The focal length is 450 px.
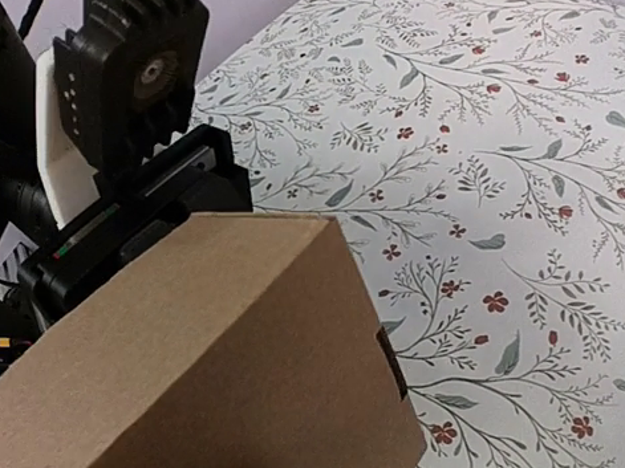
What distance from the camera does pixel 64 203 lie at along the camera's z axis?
0.453ft

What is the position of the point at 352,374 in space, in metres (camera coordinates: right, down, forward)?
(0.010, 0.035, 0.110)

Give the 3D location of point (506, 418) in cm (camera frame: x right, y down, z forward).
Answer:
(12.2, 11.1, 24.7)

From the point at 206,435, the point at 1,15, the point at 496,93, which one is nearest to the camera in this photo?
the point at 206,435

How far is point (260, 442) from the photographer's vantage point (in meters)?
0.089

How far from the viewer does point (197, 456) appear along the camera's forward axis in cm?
7.8

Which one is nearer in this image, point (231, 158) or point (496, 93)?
point (231, 158)

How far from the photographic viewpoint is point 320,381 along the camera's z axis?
0.334 feet

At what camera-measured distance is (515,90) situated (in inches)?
15.85

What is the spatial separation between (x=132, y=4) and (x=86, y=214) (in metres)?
0.084

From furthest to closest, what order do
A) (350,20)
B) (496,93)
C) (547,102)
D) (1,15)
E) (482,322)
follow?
(350,20) > (496,93) > (547,102) > (482,322) > (1,15)

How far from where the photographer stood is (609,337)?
0.806 ft

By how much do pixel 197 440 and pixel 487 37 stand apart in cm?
52.5

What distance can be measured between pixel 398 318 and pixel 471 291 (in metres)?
0.056

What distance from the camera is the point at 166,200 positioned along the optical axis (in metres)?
0.148

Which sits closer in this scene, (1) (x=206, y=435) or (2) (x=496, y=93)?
(1) (x=206, y=435)

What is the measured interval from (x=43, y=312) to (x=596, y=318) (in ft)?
1.008

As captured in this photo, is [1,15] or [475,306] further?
[475,306]

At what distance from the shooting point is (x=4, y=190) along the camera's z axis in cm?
18.3

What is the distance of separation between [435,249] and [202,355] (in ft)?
0.931

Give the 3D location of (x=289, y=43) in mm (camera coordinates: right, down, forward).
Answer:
(-30, -285, 635)

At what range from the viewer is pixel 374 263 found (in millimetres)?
353

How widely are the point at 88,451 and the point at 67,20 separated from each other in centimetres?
67.0
